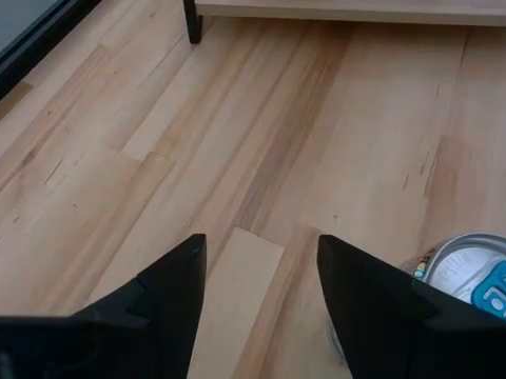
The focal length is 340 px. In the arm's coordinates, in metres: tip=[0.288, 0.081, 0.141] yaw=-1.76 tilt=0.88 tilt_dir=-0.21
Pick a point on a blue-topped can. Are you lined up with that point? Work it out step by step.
Blue-topped can: at (490, 284)
Spot straight below the gripper: (242, 327)
Error right in the picture: about 0.077 m
Error up in the picture: about -0.008 m, ignoring height (the point only appears above the landing spot because of the viewpoint)
Picture right, in the arm's axes = (cos(yaw), sin(yaw)) = (cos(-1.76), sin(-1.76)) = (-0.188, -0.982)
Picture up, in the arm's axes = (-sin(yaw), cos(yaw)) = (0.982, -0.188)
Move = error right * picture right + error up * picture up = 0.077 * (-0.188, -0.982) + (-0.008) * (0.982, -0.188) = (-0.022, -0.074) m
New position = tip + move = (0.288, 0.081) + (-0.022, -0.074) = (0.266, 0.007) m
Length of the move = sqrt((-0.022)^2 + (-0.074)^2) = 0.077 m
Lined up (within 0.02 m)? 0.077 >= 0.02, so no
